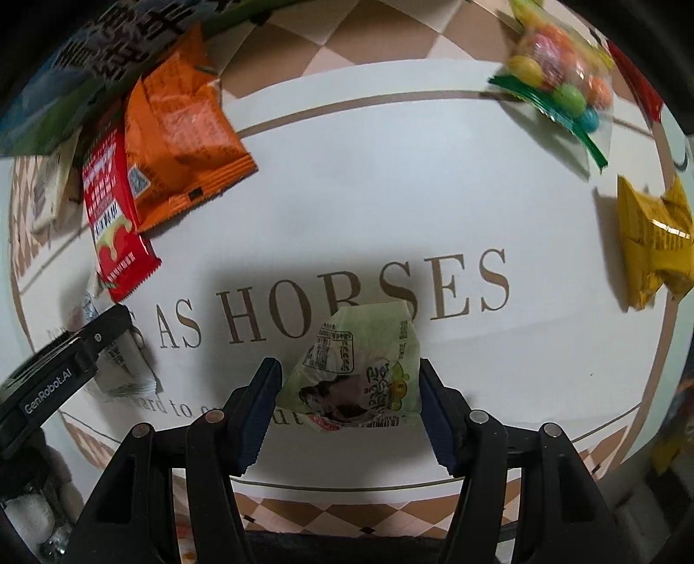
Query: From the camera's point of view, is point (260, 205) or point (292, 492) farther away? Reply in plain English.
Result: It would be point (292, 492).
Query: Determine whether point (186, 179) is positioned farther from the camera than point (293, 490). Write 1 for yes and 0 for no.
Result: 0
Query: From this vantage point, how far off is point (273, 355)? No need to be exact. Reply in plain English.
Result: The camera is 138 mm from point (273, 355).
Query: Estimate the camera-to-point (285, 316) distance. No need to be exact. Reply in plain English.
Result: Roughly 132 mm from the viewpoint.
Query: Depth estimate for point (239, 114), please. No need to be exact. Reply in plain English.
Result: Depth: 106 mm.
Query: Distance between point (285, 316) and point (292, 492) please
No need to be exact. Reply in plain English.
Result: 158 mm
